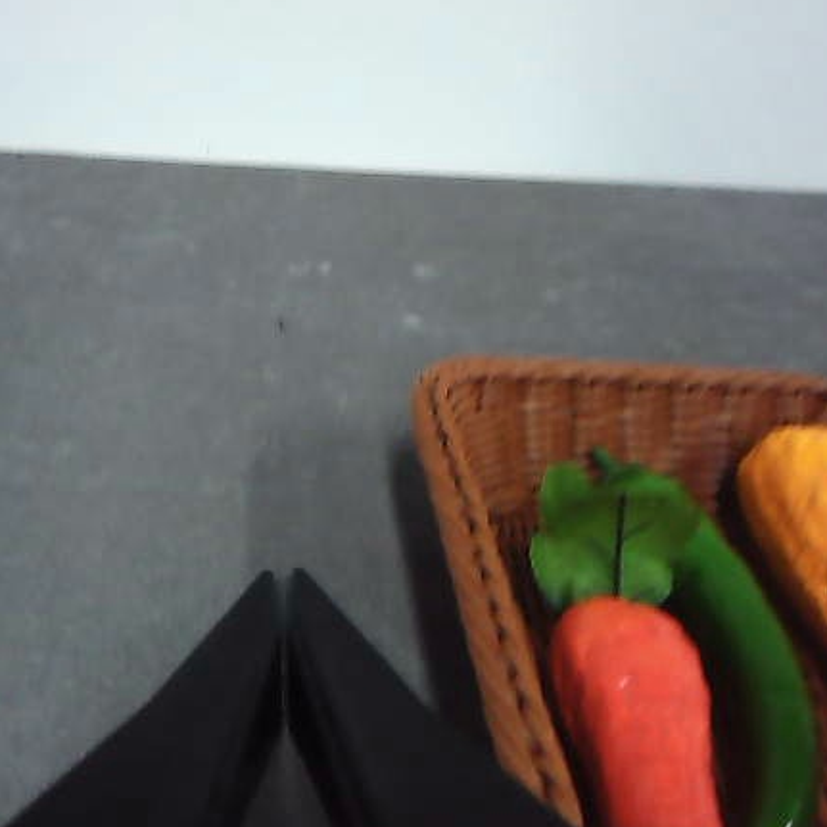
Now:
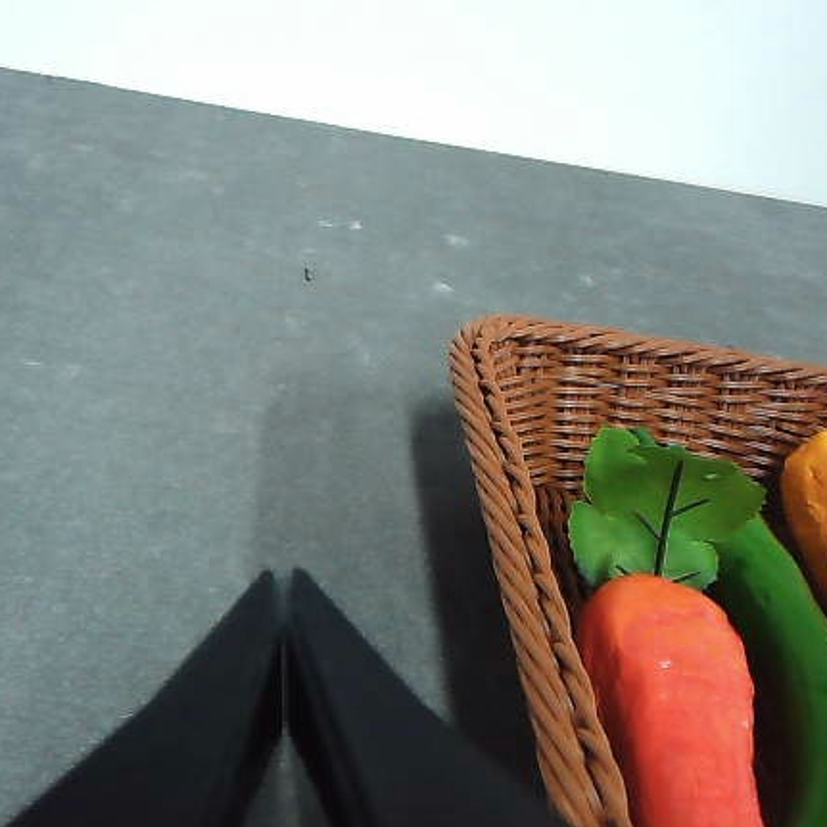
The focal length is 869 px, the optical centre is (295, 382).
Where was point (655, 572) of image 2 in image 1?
[613, 592]
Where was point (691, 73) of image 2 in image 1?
[636, 80]
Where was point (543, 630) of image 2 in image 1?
[503, 666]
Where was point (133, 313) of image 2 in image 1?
[119, 384]
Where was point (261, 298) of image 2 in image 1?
[240, 353]
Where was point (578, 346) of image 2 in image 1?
[533, 378]
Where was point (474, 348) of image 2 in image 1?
[433, 394]
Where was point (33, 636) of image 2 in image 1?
[49, 713]
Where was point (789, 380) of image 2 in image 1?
[736, 390]
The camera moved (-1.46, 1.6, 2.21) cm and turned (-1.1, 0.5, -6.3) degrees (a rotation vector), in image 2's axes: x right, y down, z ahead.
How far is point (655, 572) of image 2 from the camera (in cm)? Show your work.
Match in image 1: (613, 592)
Lens distortion: small
Without the rotation = (613, 592) rotated by (1.1, -0.5, 6.3) degrees = (579, 607)
Parallax in x = 579 - 655 = -76 px
Pixels from centre = 579 - 295 = 284 px
Depth = (focal length * move right - pixels from centre * move ahead) / parallax = (869 * (-1.46) - 284 * 2.21) / (-76) = (-1268.74 - 627.64) / (-76) = -1896.38 / (-76) = 25.0 cm
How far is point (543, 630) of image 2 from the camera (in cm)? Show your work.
Match in image 1: (503, 666)
Lens distortion: small
Without the rotation = (503, 666) rotated by (1.1, -0.5, 6.3) degrees = (463, 668)
Parallax in x = 463 - 543 = -80 px
Pixels from centre = 463 - 295 = 168 px
Depth = (focal length * move right - pixels from centre * move ahead) / parallax = (869 * (-1.46) - 168 * 2.21) / (-80) = (-1268.74 - 371.28) / (-80) = -1640.02 / (-80) = 20.5 cm
